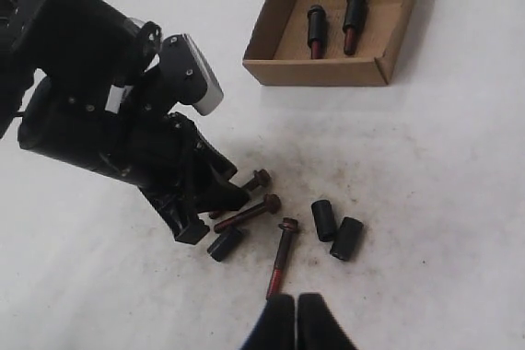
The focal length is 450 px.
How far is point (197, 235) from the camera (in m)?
0.348
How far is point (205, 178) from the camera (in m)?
0.374
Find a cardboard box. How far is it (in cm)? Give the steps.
Position in the image: (318, 67)
Endpoints: (249, 43), (402, 43)
Apparent size = 402 − 249 = 153 px
Real size ≈ 16.3 cm
Distance = focal length × real size / apparent size = 450 × 16.3 / 153 = 47.9 cm
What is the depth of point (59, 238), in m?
0.552
